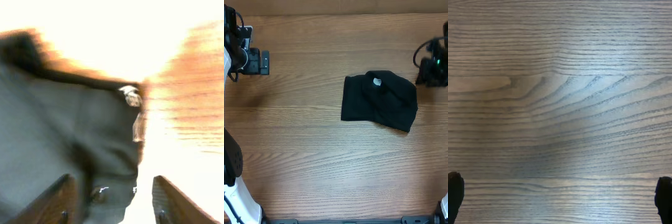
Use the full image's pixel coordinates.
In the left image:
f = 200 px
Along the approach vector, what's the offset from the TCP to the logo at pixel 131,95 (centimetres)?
Looks like 8.8cm.
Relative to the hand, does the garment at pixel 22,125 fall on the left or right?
Easy: left.
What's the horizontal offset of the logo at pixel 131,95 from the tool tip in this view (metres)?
Best guess: 0.015m right.
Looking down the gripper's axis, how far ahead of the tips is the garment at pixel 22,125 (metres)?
About 0.071m along the axis.
